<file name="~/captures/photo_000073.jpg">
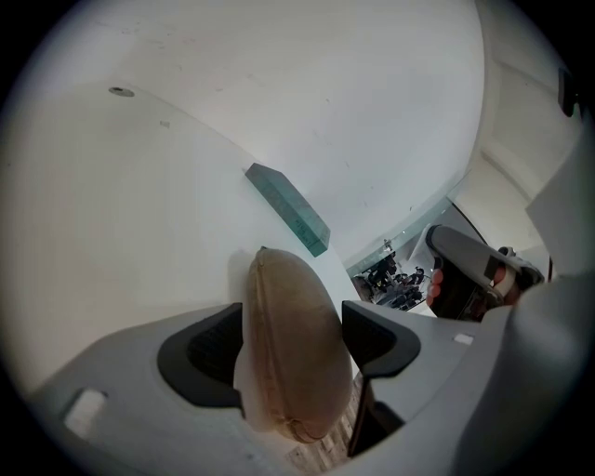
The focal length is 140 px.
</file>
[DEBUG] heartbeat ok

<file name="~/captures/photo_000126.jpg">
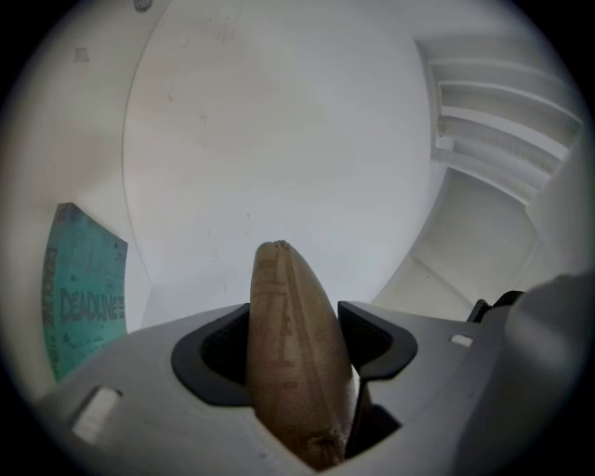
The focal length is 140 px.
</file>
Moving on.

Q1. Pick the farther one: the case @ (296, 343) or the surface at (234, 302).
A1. The surface at (234, 302) is further.

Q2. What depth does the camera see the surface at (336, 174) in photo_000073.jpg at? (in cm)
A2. Maybe 61.2 centimeters.

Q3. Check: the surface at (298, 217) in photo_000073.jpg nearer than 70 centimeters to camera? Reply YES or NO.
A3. YES.

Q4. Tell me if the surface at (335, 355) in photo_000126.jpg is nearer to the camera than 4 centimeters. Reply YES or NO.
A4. NO.

